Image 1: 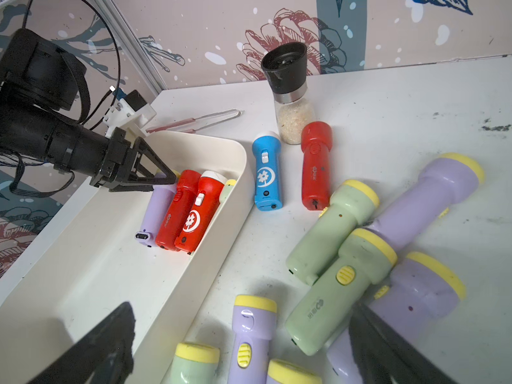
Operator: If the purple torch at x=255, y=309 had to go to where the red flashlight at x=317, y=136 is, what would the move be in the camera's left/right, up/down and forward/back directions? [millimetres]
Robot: Right: 94 millimetres, then up: 179 millimetres, then forward: 97 millimetres
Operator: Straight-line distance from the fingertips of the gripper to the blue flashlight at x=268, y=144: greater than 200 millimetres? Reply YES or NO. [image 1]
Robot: YES
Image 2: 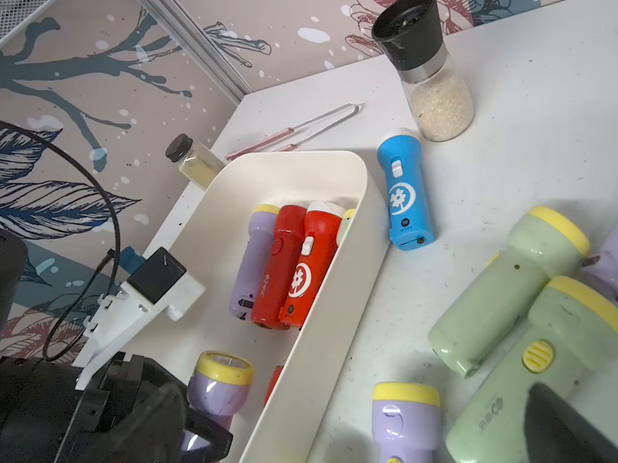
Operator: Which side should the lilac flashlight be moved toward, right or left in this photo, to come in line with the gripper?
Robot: Left
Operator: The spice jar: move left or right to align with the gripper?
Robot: Left
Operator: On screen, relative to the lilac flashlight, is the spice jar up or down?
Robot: Up
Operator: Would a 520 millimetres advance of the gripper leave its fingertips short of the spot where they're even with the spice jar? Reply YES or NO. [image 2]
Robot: NO
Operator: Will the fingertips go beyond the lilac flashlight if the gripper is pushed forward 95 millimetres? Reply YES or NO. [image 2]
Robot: YES
